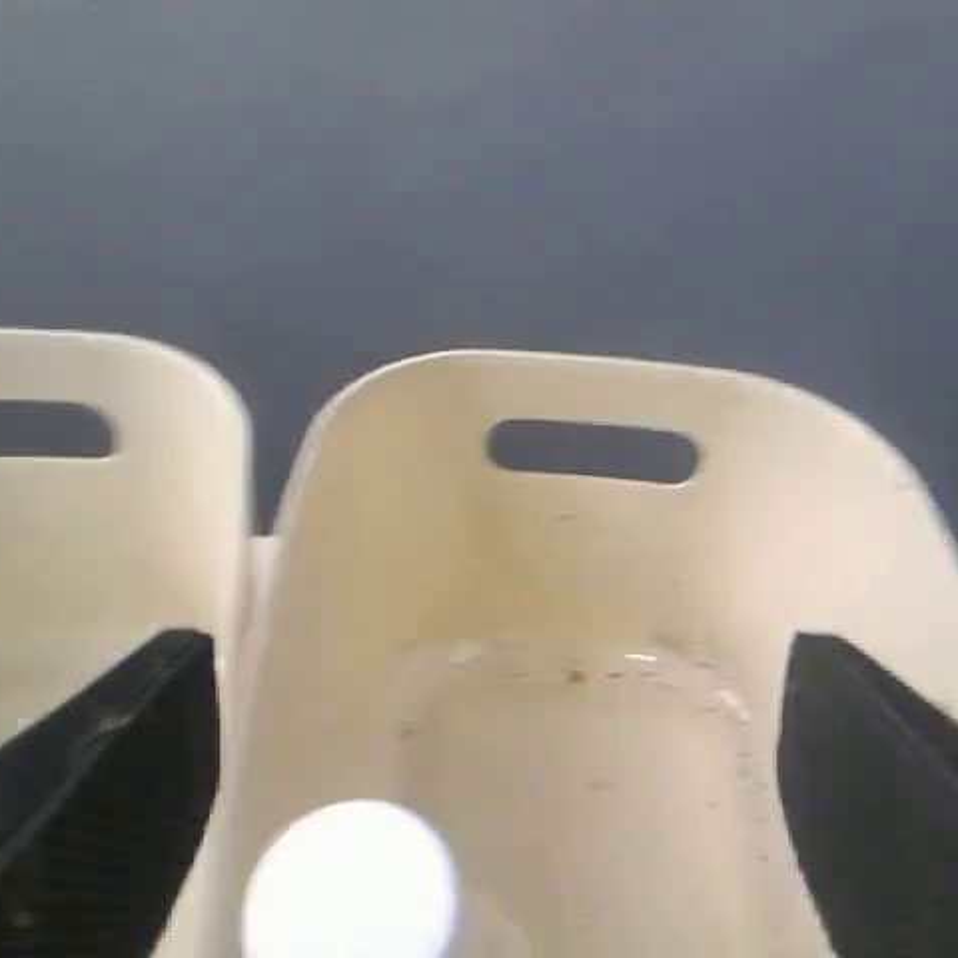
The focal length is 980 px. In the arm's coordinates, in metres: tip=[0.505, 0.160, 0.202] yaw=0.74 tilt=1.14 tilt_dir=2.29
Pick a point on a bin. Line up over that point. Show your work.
Bin: at (593, 539)
Spot straight below the gripper: (474, 923)
Gap right in the image ≈ 0.044 m
Gap up in the image ≈ 0.168 m
Image right, in the arm's axes = (cos(yaw), sin(yaw)) = (cos(0.74), sin(0.74)) = (0.738, 0.674)
Image up, in the arm's axes = (-sin(yaw), cos(yaw)) = (-0.674, 0.738)
Move = gap right · image right + gap up · image up = 0.044 · (0.738, 0.674) + 0.168 · (-0.674, 0.738) = (-0.081, 0.154) m
New position = tip + move = (0.505, 0.160) + (-0.081, 0.154) = (0.424, 0.314) m
Length of the move = √((-0.081)² + 0.154²) = 0.174 m
Lined up already (within 0.02 m)? 0.174 ≥ 0.02, so no
